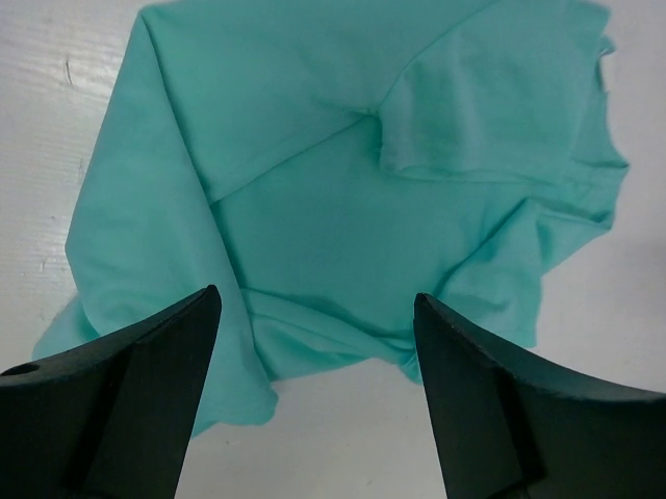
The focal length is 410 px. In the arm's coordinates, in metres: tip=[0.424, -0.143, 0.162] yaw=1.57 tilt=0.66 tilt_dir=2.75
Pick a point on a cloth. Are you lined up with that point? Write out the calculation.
Cloth: at (329, 160)
Where the gripper would land, going straight down: (266, 223)
Gap right in the image ≈ 0.044 m
Gap up in the image ≈ 0.042 m
Image right, in the arm's axes = (cos(yaw), sin(yaw)) = (cos(1.57), sin(1.57)) = (0.001, 1.000)
Image up, in the arm's axes = (-sin(yaw), cos(yaw)) = (-1.000, 0.001)
Move = gap right * image right + gap up * image up = 0.044 * (0.001, 1.000) + 0.042 * (-1.000, 0.001) = (-0.042, 0.044) m
Target = tip + move = (0.424, -0.143) + (-0.042, 0.044) = (0.382, -0.099) m
Length of the move = sqrt((-0.042)^2 + 0.044^2) = 0.061 m
Lined up (within 0.02 m)? 0.061 >= 0.02, so no
